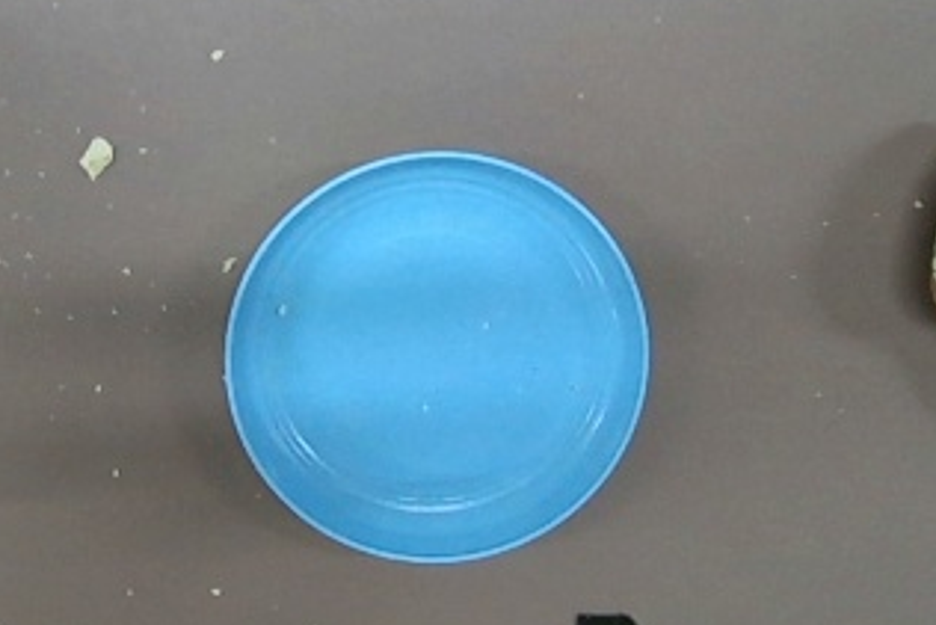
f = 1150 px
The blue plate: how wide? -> 20 cm
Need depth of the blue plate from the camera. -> 56 cm
